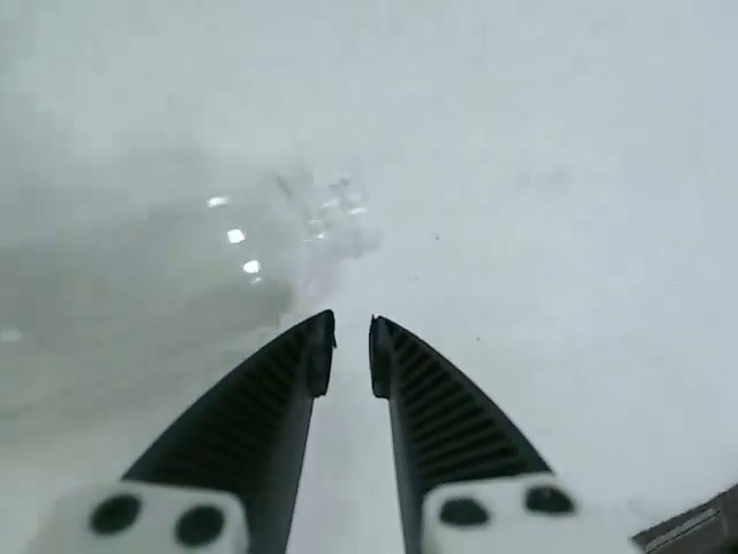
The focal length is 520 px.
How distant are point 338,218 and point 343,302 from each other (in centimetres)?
2.7

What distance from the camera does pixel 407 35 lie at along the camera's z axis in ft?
0.497

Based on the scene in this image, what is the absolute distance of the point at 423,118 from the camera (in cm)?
15.8

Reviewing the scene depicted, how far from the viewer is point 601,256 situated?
18.2 cm

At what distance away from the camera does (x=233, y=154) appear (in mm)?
148

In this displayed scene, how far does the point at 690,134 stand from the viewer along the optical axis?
0.180 meters

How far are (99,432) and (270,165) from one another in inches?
3.77

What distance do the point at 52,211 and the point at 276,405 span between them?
8.8 cm

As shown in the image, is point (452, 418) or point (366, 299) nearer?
point (452, 418)

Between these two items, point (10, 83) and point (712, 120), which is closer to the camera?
point (10, 83)

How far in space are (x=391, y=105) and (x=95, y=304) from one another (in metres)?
0.103

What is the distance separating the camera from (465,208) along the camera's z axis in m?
0.168

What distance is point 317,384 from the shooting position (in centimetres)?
12.5

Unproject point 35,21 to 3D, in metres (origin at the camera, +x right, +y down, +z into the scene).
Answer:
(-0.087, -0.065, 0.131)

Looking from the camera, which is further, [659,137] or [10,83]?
[659,137]

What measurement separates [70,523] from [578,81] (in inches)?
6.75

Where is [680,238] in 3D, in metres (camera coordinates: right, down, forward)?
(0.108, -0.014, 0.187)

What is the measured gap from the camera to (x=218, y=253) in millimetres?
153

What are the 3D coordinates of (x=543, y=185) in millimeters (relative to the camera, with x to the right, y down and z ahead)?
(54, -30, 171)

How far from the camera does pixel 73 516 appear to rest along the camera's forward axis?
0.072m
